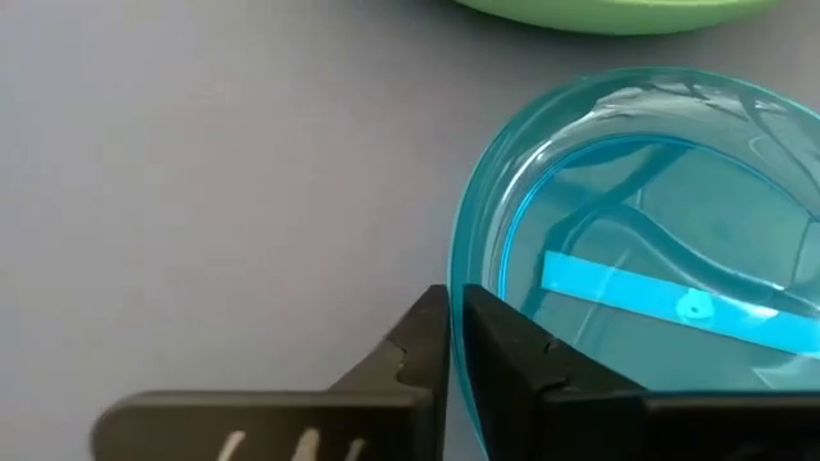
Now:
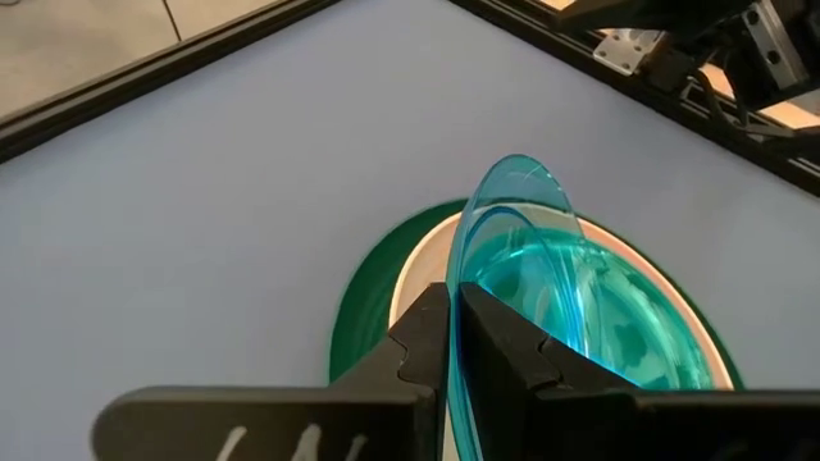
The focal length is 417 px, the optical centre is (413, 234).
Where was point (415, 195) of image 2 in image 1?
out of view
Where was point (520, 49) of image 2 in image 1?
out of view
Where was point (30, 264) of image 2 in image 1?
out of view
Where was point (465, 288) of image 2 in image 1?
on the gripper
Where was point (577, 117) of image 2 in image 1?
out of view
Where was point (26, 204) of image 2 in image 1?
out of view
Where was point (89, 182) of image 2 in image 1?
out of view
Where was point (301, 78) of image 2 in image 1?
out of view
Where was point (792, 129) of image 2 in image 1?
out of view
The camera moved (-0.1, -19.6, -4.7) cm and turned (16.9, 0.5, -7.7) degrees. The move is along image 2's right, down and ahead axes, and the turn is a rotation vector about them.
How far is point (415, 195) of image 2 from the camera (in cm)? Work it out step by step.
Same point in image 1: out of view, so can't triangulate
Depth ≈ 34.9 cm
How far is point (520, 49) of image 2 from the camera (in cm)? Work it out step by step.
Same point in image 1: out of view, so can't triangulate
Depth ≈ 51.4 cm
